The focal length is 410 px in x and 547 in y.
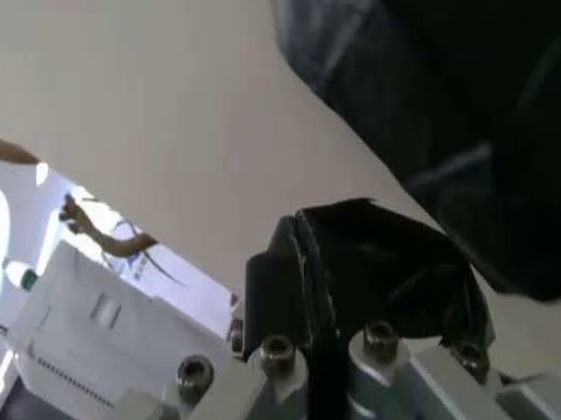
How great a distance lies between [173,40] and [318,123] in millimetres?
183

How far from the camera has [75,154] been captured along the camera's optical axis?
67.0 centimetres

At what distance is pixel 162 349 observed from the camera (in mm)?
1330

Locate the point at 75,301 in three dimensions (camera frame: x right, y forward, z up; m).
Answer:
(-0.658, 1.267, -0.220)

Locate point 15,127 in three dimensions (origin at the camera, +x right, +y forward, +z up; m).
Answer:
(-0.455, 0.677, 0.107)

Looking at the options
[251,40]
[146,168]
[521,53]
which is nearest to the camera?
[521,53]

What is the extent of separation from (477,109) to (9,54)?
60.2 centimetres

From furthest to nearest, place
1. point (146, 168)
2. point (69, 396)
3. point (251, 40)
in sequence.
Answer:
point (69, 396), point (146, 168), point (251, 40)

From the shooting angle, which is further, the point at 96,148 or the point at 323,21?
the point at 96,148

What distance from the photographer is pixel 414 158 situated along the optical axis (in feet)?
1.258

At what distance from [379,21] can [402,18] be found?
0.019m

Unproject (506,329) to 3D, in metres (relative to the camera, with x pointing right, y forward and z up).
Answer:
(0.318, 0.589, -0.126)

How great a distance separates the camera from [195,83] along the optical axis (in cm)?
50.4

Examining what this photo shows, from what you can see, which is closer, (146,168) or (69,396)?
(146,168)

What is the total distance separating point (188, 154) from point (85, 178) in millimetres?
239

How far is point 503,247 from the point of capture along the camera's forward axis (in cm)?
36.0

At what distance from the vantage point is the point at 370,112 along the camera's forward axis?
389 mm

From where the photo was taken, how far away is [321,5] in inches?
13.80

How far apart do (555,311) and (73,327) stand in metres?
1.235

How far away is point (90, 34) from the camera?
505mm

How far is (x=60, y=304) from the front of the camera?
4.078ft

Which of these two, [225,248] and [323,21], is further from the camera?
[225,248]

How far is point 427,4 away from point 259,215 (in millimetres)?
364
